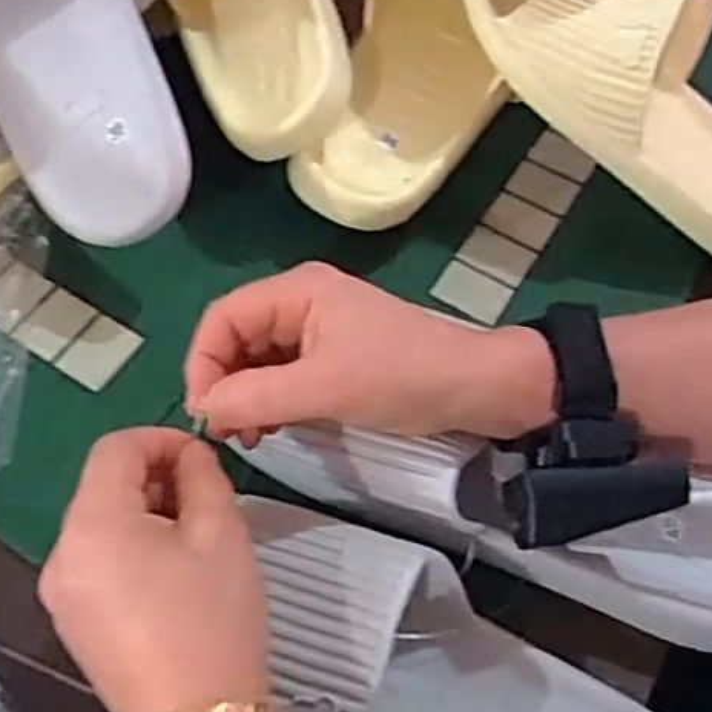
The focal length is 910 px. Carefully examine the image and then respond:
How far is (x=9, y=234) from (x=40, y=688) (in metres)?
0.242

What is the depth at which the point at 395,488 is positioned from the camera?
0.397 meters

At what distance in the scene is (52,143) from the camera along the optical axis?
1.518 ft

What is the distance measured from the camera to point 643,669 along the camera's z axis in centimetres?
42.3

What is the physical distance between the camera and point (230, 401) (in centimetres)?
36.4

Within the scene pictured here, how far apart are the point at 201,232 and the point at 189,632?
26.9cm

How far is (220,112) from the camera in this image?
1.649ft

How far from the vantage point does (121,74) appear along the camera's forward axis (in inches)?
17.71

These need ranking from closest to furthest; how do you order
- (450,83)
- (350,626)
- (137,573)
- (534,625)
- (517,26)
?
(137,573), (350,626), (534,625), (517,26), (450,83)

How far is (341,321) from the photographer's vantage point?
36.9 cm

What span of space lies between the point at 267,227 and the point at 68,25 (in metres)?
0.149

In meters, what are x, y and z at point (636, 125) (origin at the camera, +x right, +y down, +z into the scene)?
(0.148, -0.123, 0.481)

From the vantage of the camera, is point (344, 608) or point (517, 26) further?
point (517, 26)

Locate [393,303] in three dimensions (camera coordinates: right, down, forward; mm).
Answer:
(15, -22, 377)

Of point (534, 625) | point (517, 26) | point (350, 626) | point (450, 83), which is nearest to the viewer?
point (350, 626)

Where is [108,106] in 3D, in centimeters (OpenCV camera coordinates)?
(-12.6, -12.7, 45.4)

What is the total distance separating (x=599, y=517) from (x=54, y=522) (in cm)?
25.0

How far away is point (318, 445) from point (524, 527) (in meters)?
0.096

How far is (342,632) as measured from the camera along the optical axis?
353 mm

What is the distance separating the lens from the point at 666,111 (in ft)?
1.736

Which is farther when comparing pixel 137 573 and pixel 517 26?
pixel 517 26

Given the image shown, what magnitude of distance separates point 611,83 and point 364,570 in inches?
11.13

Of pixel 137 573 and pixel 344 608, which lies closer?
pixel 137 573
